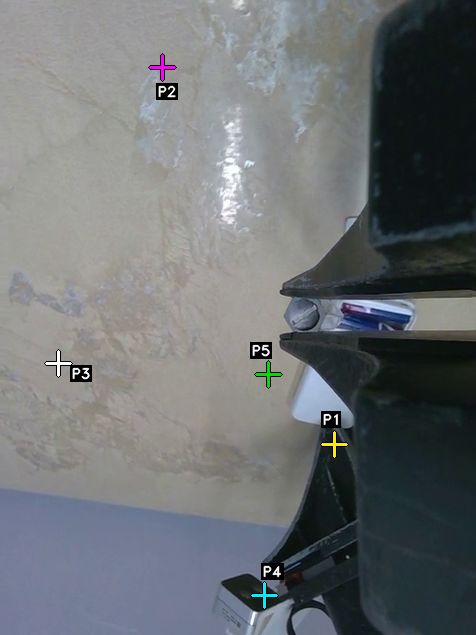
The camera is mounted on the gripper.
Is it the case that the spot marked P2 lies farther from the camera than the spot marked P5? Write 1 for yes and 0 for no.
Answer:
0
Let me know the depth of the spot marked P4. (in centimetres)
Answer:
30.3 cm.
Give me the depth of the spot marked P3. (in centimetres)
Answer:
33.4 cm.
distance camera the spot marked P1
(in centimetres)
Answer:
29.7 cm.
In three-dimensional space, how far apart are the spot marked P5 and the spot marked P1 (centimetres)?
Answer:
7.3 cm.
